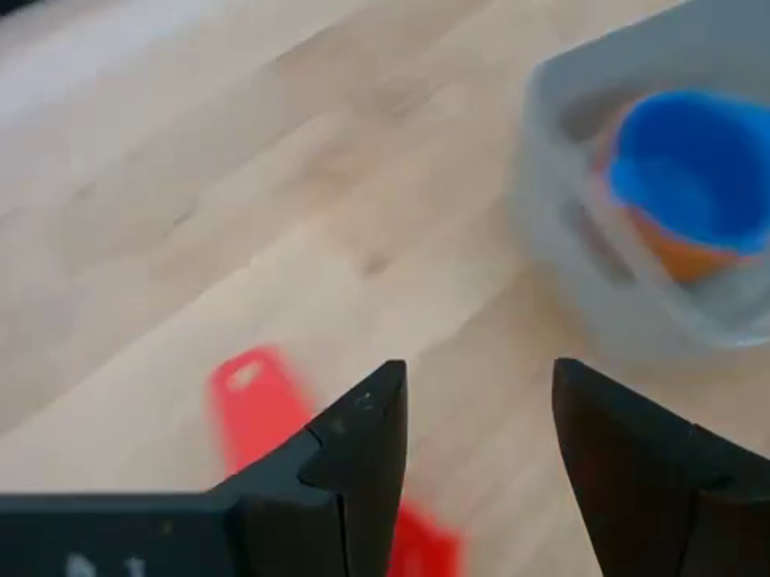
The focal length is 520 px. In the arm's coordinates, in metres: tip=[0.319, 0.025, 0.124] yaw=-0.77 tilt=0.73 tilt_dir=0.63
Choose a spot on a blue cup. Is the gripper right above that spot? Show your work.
Blue cup: at (721, 157)
Where the gripper would land: (413, 443)
Offset right in the image ≈ 0.139 m
Offset up in the image ≈ 0.127 m
Image right, in the arm's axes = (cos(yaw), sin(yaw)) = (cos(-0.77), sin(-0.77)) = (0.718, -0.696)
Image up, in the arm's axes = (-sin(yaw), cos(yaw)) = (0.696, 0.718)
Move = offset right * image right + offset up * image up = 0.139 * (0.718, -0.696) + 0.127 * (0.696, 0.718) = (0.188, -0.006) m
Target = tip + move = (0.319, 0.025) + (0.188, -0.006) = (0.507, 0.019) m
Length of the move = sqrt(0.188^2 + (-0.006)^2) = 0.188 m
Lined up (within 0.02 m)? 0.188 >= 0.02, so no
